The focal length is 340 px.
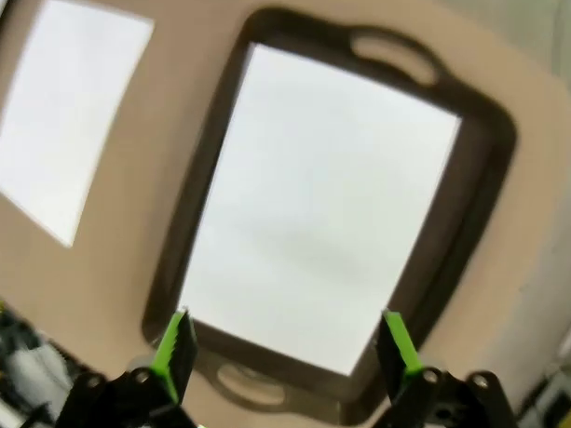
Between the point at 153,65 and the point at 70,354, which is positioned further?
the point at 70,354

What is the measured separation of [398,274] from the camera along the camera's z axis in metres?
0.33

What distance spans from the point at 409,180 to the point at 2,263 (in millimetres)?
591

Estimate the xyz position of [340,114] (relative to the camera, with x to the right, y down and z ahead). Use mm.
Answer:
(52, -94, 306)

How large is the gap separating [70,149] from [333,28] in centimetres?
32.9

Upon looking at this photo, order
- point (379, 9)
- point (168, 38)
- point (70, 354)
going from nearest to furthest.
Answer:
point (379, 9)
point (168, 38)
point (70, 354)

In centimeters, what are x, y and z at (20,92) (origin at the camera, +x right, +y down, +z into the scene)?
(-36.9, -17.2, 34.3)

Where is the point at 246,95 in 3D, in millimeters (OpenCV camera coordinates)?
(-38, -115, 311)

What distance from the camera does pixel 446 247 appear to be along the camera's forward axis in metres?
0.32

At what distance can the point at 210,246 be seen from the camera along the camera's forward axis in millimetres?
344

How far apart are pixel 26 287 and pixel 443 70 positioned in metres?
0.61

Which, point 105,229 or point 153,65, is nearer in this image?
point 153,65

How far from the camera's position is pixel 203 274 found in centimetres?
35.0

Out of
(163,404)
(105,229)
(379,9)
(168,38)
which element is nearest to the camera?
(163,404)

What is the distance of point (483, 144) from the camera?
29.5cm

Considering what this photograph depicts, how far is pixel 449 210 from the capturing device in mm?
311

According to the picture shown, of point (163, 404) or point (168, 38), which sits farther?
point (168, 38)

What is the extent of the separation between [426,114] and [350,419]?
0.34 metres

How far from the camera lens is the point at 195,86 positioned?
0.32 metres

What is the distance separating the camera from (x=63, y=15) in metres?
0.32

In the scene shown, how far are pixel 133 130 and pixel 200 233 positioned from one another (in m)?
0.14

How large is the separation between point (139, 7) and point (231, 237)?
0.938 ft

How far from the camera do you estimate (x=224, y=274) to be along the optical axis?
0.35m
